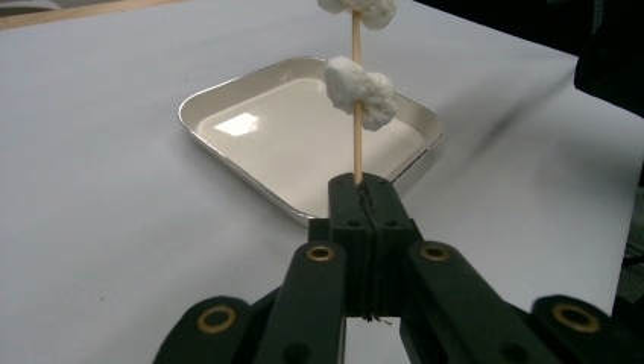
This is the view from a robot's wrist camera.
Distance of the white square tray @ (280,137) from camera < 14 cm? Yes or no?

No

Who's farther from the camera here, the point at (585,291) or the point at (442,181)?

The point at (442,181)

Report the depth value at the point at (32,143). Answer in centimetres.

20.8 cm

